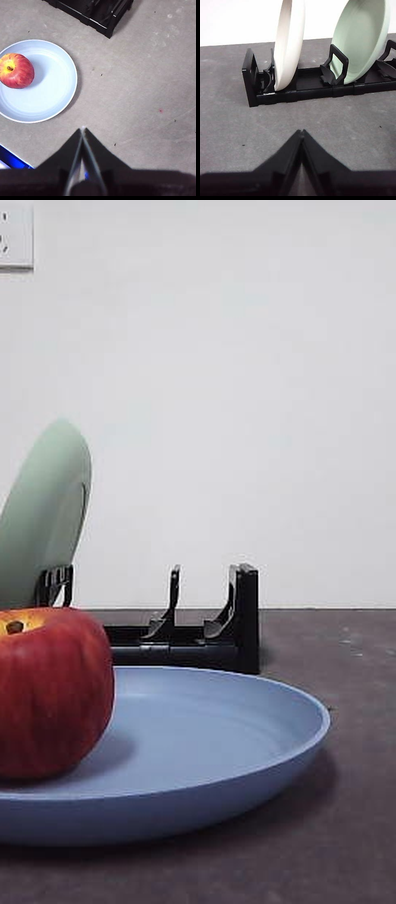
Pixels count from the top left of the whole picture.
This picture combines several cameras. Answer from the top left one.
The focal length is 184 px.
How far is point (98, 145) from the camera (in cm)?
10.1
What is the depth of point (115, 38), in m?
0.474
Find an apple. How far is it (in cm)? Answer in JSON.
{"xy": [14, 70], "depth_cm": 36.1}
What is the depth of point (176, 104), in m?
0.430
